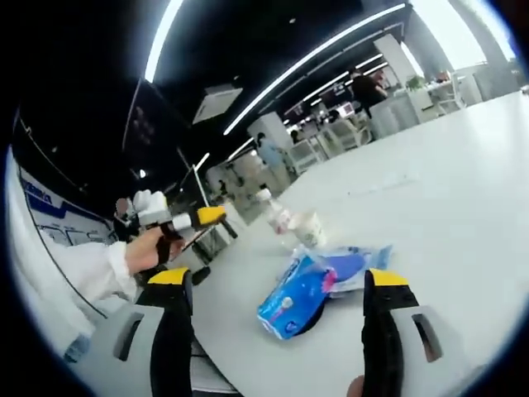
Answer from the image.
1. How broad is the cup? [cm] Digits only.
6.4
2. How far does the camera sit from the cup? [cm] Digits only.
37.8
